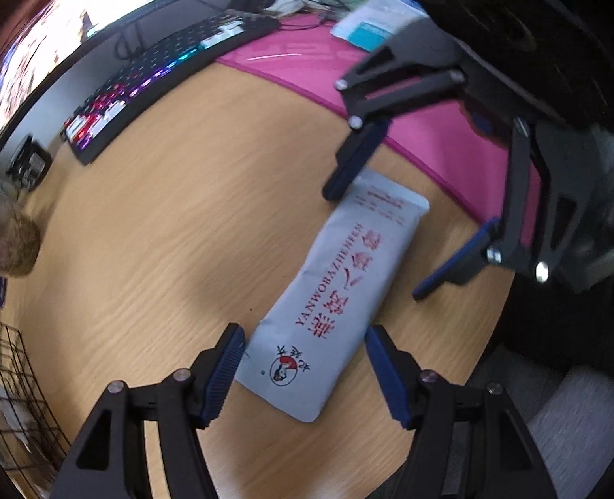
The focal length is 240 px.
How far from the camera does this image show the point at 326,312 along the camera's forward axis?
0.389ft

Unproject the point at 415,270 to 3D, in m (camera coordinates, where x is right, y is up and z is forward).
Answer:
(0.065, -0.012, 0.136)

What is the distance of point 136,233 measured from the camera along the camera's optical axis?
0.141 m

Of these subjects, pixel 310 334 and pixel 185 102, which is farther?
pixel 185 102

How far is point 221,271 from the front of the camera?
5.27 inches

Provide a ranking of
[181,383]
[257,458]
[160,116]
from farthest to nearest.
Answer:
[160,116]
[257,458]
[181,383]

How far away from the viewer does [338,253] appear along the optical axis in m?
0.128

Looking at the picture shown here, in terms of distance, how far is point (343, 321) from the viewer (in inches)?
4.61

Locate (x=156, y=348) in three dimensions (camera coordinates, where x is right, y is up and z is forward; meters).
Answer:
(-0.091, -0.059, 0.117)

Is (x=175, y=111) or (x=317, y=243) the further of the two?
(x=175, y=111)

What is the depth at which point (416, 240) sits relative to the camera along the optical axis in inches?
5.63

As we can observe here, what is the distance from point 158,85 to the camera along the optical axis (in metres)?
0.185

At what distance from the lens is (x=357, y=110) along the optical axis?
0.108 m

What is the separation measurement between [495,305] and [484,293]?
0.046 feet

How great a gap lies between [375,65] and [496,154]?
16.9 centimetres

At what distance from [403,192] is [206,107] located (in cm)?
18.5

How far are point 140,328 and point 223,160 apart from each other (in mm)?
128

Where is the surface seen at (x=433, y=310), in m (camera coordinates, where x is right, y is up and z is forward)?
(0.076, -0.036, 0.128)

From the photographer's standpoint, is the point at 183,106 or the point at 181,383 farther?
the point at 183,106

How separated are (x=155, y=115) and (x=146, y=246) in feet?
0.486

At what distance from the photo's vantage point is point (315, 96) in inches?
7.17

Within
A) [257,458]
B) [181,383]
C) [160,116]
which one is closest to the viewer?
[181,383]

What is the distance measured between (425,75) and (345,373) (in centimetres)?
15.7
